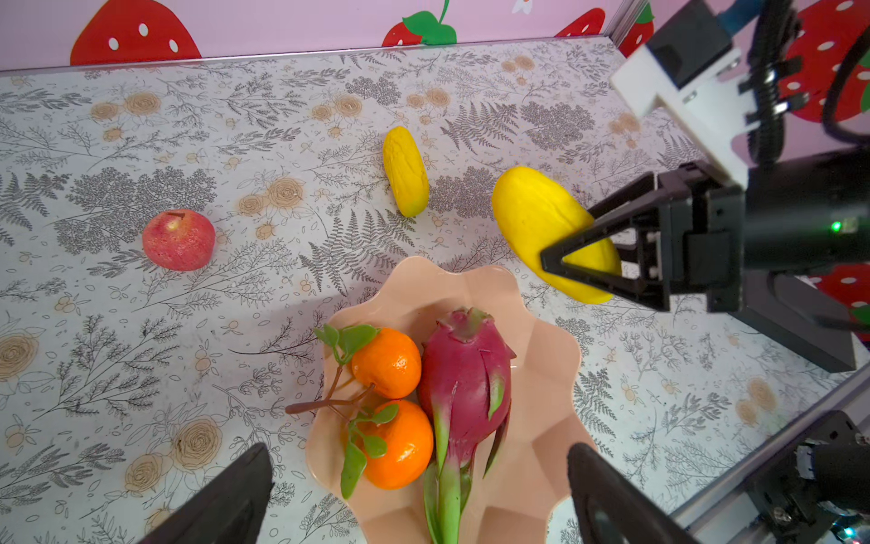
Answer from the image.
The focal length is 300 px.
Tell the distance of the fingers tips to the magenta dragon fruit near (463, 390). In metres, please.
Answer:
0.149
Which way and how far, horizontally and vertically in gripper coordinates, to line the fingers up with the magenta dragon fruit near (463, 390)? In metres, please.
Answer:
0.033 to the right / 0.089 down
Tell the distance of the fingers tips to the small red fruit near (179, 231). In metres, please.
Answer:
0.319
